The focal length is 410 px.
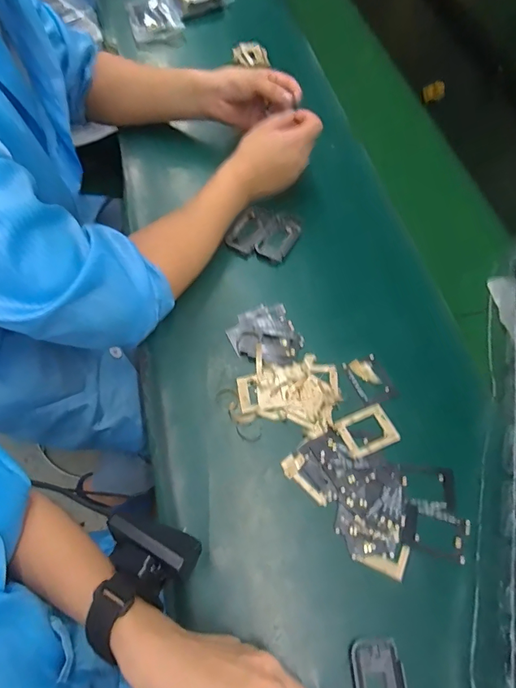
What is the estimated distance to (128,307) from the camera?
0.41m

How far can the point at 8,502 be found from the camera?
0.875ft

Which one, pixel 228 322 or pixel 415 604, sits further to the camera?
pixel 228 322

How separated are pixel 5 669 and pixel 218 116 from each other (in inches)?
25.58

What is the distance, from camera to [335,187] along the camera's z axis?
0.61 m

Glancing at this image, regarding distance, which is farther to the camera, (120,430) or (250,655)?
(120,430)

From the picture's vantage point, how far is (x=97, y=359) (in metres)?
0.63

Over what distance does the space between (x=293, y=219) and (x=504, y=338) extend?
0.934 feet

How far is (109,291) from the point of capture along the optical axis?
1.278ft

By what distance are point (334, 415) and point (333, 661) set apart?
0.21 meters

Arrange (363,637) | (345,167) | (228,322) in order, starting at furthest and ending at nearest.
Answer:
(345,167) → (228,322) → (363,637)

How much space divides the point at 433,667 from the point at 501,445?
0.21m

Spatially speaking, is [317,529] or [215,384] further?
[215,384]

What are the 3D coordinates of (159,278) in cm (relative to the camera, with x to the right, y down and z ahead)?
(-10.4, -6.8, 43.3)

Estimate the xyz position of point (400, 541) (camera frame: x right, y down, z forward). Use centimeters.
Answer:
(12.5, 17.6, 36.6)

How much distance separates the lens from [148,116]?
627 millimetres

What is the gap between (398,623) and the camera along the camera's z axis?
32.9cm

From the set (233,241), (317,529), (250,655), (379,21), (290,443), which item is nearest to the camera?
(250,655)

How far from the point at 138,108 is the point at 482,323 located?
1.784 feet

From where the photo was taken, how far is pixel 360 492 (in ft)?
1.26

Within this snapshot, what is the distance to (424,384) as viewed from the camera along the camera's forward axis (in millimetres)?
485

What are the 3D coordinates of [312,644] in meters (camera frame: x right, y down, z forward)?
(0.043, 0.242, 0.319)

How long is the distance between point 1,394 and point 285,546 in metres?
0.45
